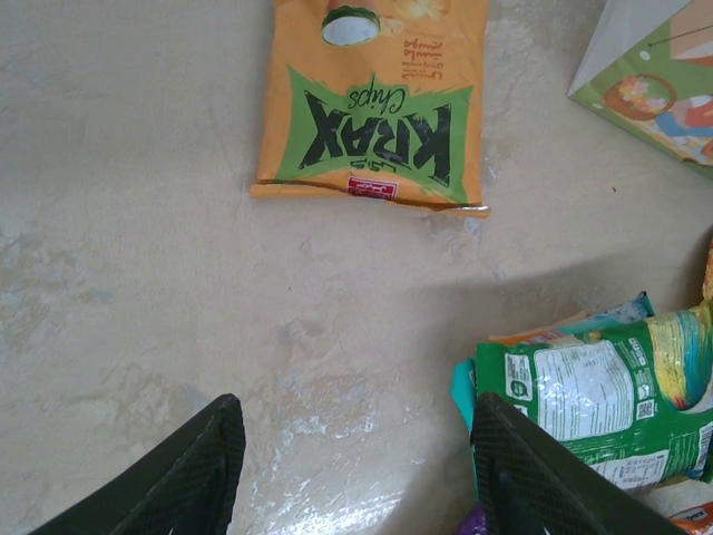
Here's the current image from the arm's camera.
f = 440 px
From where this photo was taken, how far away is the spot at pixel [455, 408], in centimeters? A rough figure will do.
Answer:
31 centimeters
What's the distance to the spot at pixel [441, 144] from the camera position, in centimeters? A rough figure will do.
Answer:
29 centimeters
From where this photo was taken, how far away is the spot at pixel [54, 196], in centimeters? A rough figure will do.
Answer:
28 centimeters
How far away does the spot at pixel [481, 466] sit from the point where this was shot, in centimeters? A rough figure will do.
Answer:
9 centimeters
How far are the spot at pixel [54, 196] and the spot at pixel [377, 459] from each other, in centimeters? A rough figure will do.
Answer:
27 centimeters
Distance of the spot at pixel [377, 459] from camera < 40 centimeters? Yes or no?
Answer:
yes
